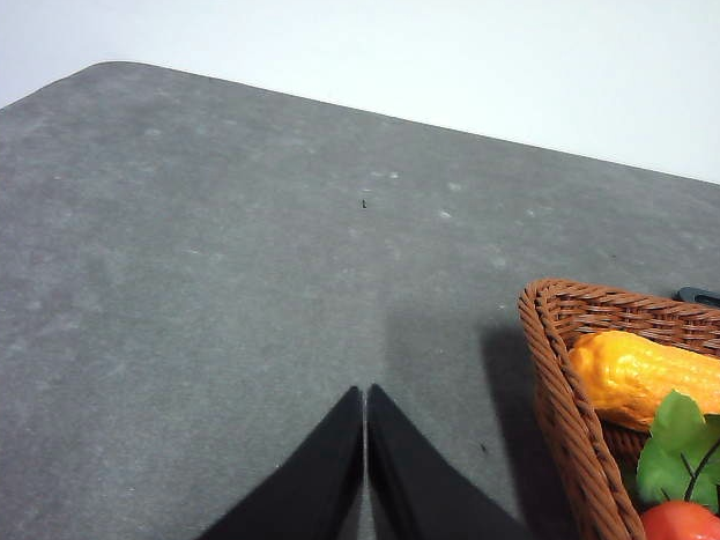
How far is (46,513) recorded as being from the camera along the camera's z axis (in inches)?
8.08

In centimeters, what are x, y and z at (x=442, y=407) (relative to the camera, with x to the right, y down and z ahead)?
(4.6, 7.7, 29.2)

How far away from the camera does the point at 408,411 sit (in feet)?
0.938

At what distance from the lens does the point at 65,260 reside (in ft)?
1.105

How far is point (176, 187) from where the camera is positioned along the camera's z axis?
17.45 inches

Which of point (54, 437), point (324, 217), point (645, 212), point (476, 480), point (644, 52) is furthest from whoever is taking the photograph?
point (644, 52)

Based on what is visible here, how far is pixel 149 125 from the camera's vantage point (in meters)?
0.540

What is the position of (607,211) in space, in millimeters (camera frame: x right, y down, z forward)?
(281, -67, 592)

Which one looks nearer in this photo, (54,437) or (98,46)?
(54,437)

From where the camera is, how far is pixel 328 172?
53.1cm

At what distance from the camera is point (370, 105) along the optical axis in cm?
72.7

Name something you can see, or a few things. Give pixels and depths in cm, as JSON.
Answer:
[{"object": "yellow corn cob", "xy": [646, 378], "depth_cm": 25.7}, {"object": "brown wicker basket", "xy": [571, 390], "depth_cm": 22.3}, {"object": "orange-red carrot", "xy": [681, 529], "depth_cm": 19.3}]

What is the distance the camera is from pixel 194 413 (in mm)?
258

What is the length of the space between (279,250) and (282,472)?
31.5 centimetres

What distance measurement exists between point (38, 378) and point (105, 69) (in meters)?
0.525

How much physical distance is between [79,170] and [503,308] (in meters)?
0.355

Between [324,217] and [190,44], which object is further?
[190,44]

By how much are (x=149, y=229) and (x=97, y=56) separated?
455 mm
